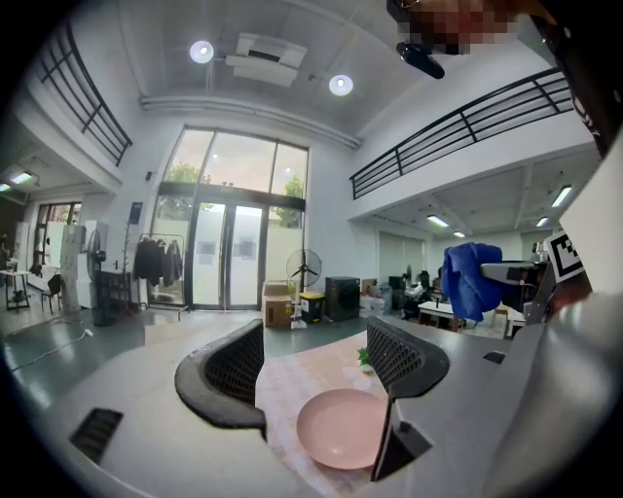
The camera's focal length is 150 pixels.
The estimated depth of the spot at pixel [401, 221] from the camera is 4.8 m.
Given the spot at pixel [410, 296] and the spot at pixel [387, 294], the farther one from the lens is the spot at pixel [387, 294].
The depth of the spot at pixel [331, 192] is 3.8 m.
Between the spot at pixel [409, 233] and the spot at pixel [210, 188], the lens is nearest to the spot at pixel [210, 188].
